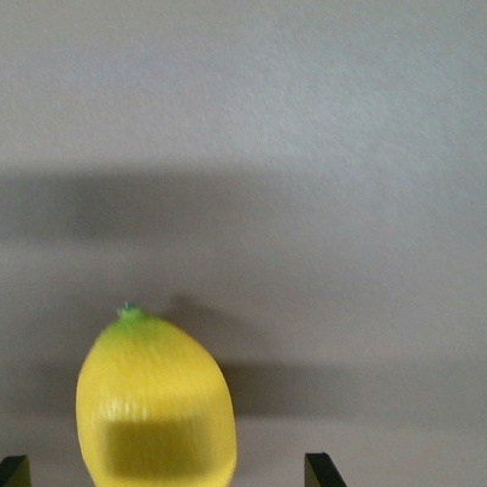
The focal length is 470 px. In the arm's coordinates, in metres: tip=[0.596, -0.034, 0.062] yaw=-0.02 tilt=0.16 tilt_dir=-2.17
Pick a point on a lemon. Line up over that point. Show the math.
Lemon: at (157, 420)
Where the gripper would land: (168, 460)
Error right in the picture ≈ -0.004 m
Error up in the picture ≈ 0.014 m
Picture right, in the arm's axes = (cos(yaw), sin(yaw)) = (cos(-0.02), sin(-0.02)) = (1.000, -0.020)
Picture up, in the arm's axes = (-sin(yaw), cos(yaw)) = (0.020, 1.000)
Move = error right × picture right + error up × picture up = -0.004 × (1.000, -0.020) + 0.014 × (0.020, 1.000) = (-0.004, 0.014) m
Target = tip + move = (0.596, -0.034) + (-0.004, 0.014) = (0.592, -0.020) m
Distance to move = √((-0.004)² + 0.014²) = 0.015 m
Lined up to begin with (within 0.02 m)? 0.015 < 0.02, so yes
